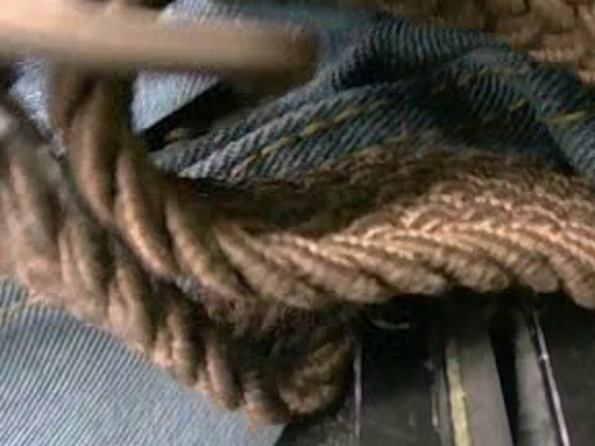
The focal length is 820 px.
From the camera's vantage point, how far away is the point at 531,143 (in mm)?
82

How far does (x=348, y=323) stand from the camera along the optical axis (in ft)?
0.232

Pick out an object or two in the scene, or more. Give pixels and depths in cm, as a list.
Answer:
- braided belt [430,238]: 6.6 cm

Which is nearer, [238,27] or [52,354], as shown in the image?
[238,27]

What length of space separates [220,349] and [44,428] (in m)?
0.062

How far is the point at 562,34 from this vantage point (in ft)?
0.227

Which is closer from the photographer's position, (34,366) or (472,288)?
(472,288)

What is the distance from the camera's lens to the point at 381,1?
0.073 meters

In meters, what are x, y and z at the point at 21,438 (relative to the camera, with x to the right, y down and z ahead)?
(-0.038, 0.030, 0.117)

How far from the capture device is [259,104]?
3.77 inches

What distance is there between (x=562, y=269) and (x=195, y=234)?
31mm

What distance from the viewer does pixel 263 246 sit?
2.50 inches

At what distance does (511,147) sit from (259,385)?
0.037 metres

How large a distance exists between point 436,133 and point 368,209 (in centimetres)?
2.2

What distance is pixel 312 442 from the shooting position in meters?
0.065

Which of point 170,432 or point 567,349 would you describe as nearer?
point 567,349

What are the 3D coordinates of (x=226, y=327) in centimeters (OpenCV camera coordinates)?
(-0.6, 0.8, 6.7)

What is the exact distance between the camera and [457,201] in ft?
0.234
